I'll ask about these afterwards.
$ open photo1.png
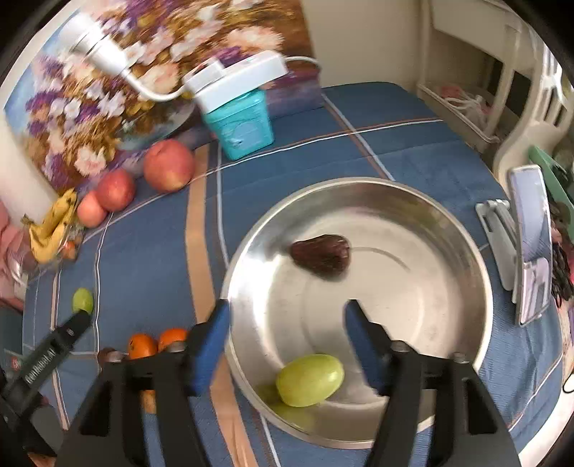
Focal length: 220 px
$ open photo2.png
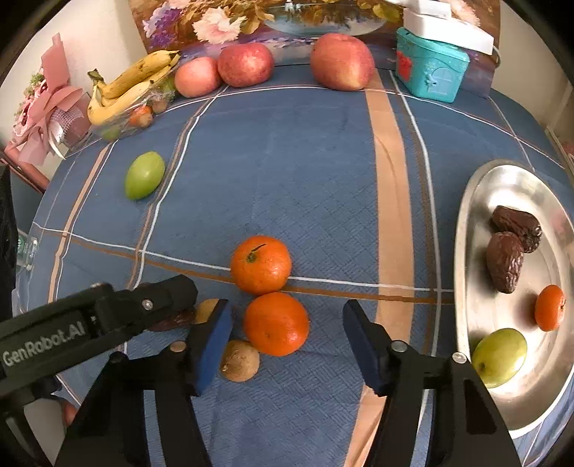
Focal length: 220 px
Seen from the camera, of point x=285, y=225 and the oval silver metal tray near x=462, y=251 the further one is point x=285, y=225.
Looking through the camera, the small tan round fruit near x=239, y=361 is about 4.2 in away.
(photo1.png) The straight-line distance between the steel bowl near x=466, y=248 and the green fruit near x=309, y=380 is 6.6 in.
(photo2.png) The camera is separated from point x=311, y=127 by 6.9 in.
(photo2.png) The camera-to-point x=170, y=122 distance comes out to 9.0 in.
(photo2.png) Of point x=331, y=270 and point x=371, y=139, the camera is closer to point x=331, y=270.
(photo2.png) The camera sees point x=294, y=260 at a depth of 5.5 in.
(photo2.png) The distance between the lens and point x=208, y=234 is 6.2 in.
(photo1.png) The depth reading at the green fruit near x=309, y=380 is 5.1 in.
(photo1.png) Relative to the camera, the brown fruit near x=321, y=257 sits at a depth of 6.9 in.
